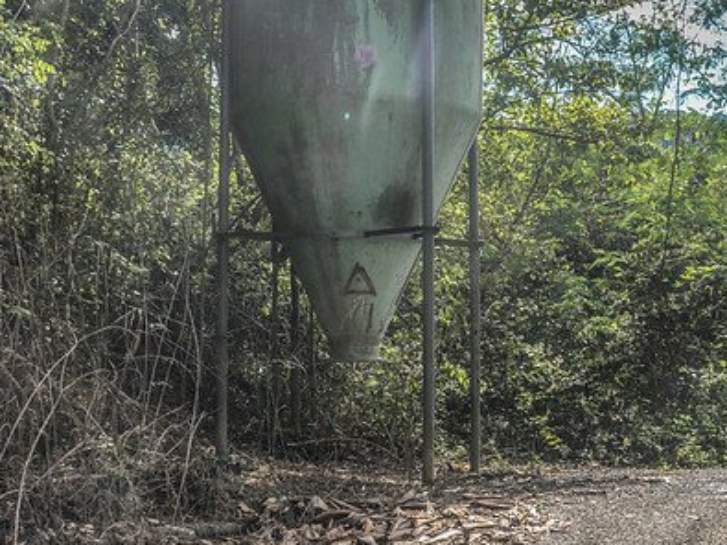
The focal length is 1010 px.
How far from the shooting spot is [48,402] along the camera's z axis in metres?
5.05

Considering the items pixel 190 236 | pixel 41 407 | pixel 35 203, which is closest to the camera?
pixel 41 407

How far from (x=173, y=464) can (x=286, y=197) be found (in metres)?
1.97

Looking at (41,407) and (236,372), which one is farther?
(236,372)

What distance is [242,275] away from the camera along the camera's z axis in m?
8.64

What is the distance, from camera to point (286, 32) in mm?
6497

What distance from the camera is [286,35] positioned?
6.50 metres

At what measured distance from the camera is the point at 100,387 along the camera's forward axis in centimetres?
536

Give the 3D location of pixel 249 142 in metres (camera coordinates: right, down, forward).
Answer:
(-0.79, -0.89, 6.91)

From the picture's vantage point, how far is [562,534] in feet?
18.2

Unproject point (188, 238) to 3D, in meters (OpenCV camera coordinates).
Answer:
(-1.25, -0.24, 7.13)

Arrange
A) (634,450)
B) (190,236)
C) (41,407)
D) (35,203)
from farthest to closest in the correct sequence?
(634,450)
(190,236)
(35,203)
(41,407)

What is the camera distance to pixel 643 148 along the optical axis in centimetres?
1377

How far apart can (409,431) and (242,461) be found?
210 centimetres

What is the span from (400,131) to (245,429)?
311 cm

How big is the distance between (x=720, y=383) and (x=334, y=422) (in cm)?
557

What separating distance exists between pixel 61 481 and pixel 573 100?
334 inches

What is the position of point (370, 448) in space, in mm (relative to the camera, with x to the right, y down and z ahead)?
(56, 1514, 8758)

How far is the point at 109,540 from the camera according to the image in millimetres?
4945

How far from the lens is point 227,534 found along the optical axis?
5.50 m

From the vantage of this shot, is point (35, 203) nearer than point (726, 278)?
Yes

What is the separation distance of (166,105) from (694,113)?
9213mm

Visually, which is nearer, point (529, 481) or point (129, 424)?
point (129, 424)
